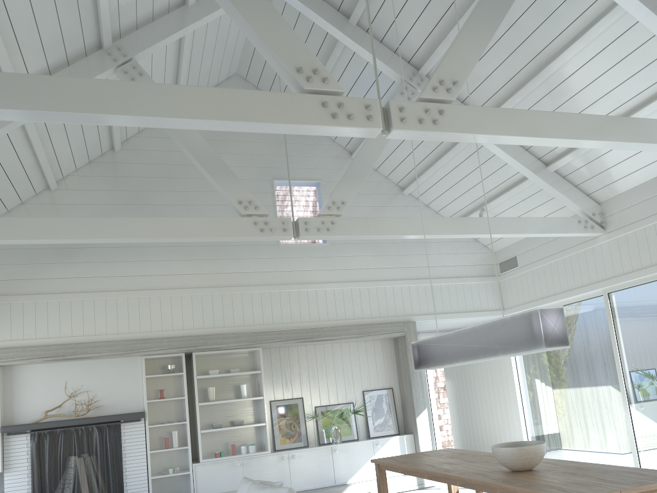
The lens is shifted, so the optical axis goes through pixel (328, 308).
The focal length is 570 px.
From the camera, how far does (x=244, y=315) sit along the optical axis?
25.7ft

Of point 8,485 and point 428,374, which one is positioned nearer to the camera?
point 8,485

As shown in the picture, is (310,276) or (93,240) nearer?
(93,240)

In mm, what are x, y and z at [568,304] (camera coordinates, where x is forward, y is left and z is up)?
(7855, -3328, 56)

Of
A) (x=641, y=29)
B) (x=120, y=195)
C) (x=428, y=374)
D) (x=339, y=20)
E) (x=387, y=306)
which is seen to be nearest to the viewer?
(x=641, y=29)

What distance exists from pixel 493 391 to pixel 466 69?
664 cm

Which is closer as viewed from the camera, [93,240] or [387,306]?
[93,240]

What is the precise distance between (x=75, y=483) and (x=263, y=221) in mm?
4741

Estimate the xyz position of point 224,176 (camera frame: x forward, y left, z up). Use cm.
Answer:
(567, 105, 132)

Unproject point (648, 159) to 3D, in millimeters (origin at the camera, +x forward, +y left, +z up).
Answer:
(6201, -3507, 1634)

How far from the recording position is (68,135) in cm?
659

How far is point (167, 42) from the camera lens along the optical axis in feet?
19.1

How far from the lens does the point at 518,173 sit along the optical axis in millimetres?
7385

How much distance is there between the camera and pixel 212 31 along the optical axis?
6.88 meters

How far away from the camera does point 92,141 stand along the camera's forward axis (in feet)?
23.4

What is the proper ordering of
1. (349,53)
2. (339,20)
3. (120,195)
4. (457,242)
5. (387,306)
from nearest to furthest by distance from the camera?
(339,20), (349,53), (120,195), (387,306), (457,242)

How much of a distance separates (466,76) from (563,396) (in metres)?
5.57

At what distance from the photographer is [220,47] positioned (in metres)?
7.37

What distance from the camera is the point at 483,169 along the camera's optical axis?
7.65 metres

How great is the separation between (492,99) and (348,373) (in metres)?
4.23

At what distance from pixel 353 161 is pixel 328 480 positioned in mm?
4329

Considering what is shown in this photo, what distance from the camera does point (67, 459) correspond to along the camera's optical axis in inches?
291

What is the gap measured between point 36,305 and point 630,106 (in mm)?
7119
